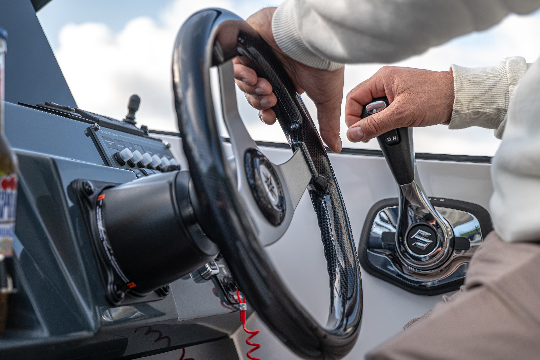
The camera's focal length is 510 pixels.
**Report the longest visible dimension of the throttle lever at pixel (x=413, y=203).**
approximately 27.3 centimeters

**need width of the black cylindrical instrument housing**
approximately 10.5 centimeters

**depth from camera for the black cylindrical instrument housing**
approximately 49.6 centimeters

